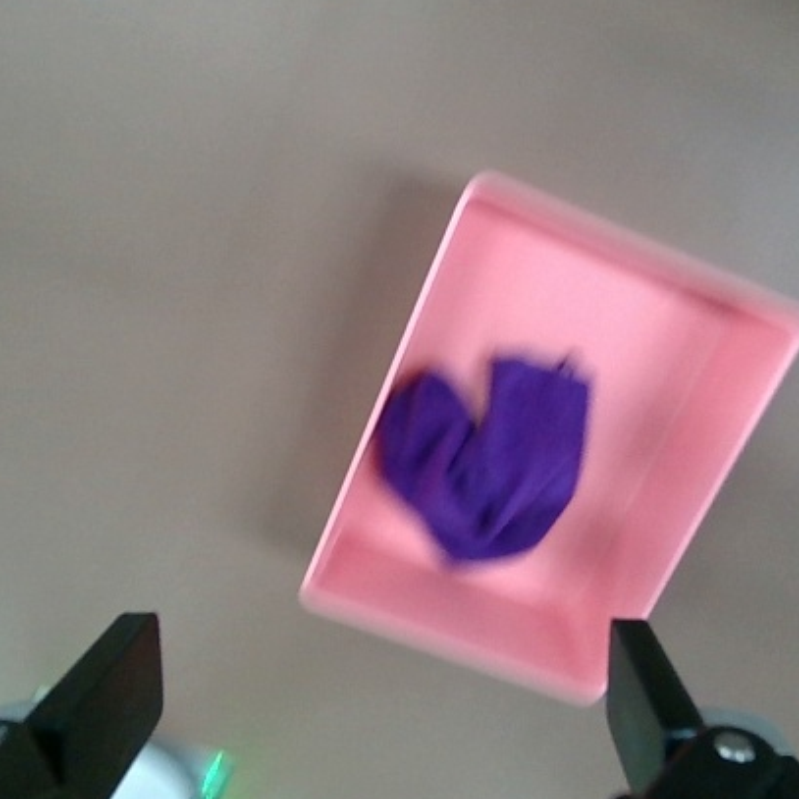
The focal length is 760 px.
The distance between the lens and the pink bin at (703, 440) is twenty-two inches.
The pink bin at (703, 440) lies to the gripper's right.
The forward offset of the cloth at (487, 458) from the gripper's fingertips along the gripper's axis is sixteen inches.
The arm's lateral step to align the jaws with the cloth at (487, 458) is two inches to the right.
